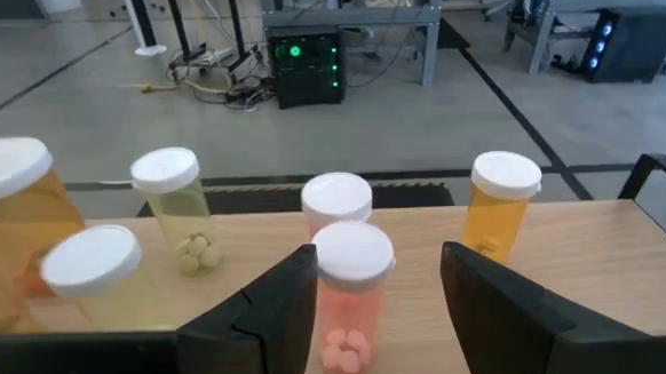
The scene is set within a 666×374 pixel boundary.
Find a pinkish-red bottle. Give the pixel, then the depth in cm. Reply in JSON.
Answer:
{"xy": [350, 295], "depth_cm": 11.5}

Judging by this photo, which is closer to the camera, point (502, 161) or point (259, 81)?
point (502, 161)

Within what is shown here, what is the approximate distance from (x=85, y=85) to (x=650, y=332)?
3701 mm

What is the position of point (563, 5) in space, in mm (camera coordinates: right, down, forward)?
(1653, -1303, 2606)

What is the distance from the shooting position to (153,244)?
0.209 meters

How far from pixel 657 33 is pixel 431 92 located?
155.1cm

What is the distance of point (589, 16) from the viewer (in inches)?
109.64

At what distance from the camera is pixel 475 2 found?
4402mm

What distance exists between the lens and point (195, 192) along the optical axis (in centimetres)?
16.6

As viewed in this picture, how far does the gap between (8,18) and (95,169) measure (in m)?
3.815

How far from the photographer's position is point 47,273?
113mm

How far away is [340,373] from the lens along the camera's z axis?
144 millimetres

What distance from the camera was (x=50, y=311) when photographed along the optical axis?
176 millimetres

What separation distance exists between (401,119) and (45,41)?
3932 mm

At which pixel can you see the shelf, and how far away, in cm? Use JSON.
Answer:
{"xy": [594, 261], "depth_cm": 18.6}

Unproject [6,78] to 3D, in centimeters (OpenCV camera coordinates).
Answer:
(-271.1, -90.1, 316.2)

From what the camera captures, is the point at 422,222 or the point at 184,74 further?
the point at 184,74

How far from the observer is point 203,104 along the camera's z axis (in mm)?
2653
